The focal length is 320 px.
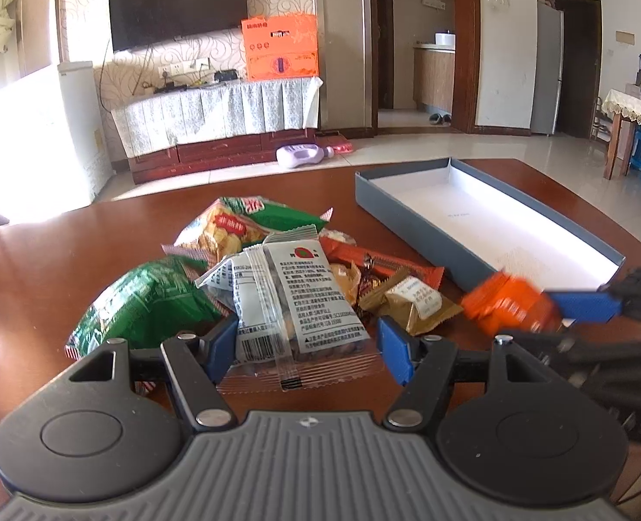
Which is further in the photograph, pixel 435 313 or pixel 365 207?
pixel 365 207

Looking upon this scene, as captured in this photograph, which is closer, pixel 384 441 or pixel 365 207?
pixel 384 441

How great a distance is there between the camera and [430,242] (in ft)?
1.01

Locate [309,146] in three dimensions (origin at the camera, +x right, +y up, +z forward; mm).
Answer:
(-64, 686, 1880)

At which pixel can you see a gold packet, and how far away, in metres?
(411, 303), 0.231 metres

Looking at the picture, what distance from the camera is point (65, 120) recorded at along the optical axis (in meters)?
1.25

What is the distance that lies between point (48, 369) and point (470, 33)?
3209 mm

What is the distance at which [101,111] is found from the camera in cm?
177.7

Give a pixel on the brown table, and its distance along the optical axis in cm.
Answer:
[73,251], 35.3 cm

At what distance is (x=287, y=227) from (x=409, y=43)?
13.265 ft

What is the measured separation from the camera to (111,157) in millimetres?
1960

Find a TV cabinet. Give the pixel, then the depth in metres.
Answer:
(224,117), 1.696 metres

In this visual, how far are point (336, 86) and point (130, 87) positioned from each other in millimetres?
1504

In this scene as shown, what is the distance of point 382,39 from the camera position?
3.12 metres

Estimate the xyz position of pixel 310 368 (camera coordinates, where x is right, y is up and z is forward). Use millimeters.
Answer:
(-4, -48, 139)

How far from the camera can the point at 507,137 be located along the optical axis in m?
2.65

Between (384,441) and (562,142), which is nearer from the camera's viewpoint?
(384,441)

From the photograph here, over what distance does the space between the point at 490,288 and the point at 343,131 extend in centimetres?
236.3

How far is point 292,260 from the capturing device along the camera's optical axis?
0.527 ft

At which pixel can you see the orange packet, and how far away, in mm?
(506, 303), 158 mm

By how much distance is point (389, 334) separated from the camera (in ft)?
0.43

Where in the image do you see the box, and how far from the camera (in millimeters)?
[398,217], 341 millimeters
